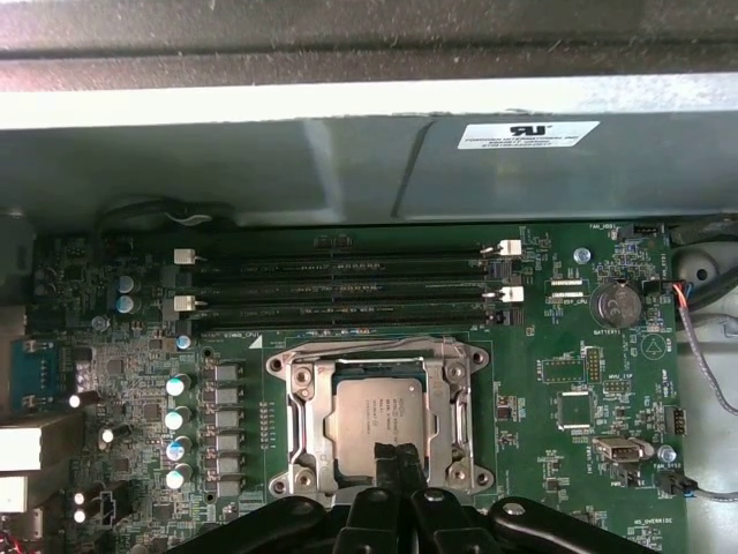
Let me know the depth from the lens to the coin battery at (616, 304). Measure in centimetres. The depth is 21.0 centimetres.
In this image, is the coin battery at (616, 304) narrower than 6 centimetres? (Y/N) Y
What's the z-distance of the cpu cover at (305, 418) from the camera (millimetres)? About 206 millimetres from the camera.
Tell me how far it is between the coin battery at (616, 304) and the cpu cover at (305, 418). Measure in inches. About 6.0 inches, straight-line.
